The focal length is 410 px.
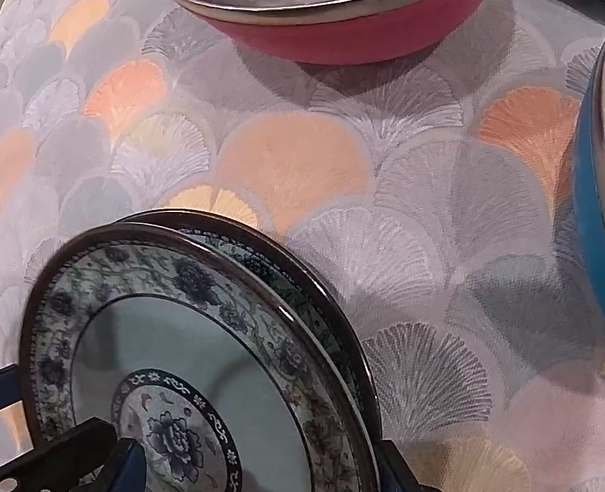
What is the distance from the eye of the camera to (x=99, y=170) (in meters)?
0.180

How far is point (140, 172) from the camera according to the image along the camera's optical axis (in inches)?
6.75

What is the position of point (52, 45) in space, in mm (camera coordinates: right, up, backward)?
(-146, 137, -200)

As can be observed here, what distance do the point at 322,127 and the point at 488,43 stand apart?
0.231ft

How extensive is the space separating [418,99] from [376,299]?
0.069 meters

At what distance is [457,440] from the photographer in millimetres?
114

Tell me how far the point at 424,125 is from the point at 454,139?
1.1cm

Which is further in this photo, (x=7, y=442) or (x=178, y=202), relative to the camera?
(x=7, y=442)

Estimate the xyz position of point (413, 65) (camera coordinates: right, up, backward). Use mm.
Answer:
(40, 65, -132)

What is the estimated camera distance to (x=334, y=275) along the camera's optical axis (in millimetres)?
137

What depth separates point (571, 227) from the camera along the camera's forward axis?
11.1 cm

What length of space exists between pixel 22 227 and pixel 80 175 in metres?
0.055

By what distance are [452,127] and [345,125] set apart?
36mm

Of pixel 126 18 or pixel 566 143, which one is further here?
pixel 126 18

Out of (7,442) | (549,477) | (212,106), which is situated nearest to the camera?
(549,477)

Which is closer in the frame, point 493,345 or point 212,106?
point 493,345

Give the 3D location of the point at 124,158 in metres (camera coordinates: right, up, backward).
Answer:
(-0.080, 0.044, -0.175)

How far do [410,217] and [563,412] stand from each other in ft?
0.264

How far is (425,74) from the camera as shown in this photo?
0.426ft

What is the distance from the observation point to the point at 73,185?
0.605 feet

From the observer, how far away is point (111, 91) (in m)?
0.181

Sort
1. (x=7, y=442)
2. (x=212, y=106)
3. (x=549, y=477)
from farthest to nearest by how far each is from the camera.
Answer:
1. (x=7, y=442)
2. (x=212, y=106)
3. (x=549, y=477)

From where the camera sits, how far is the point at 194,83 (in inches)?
6.52
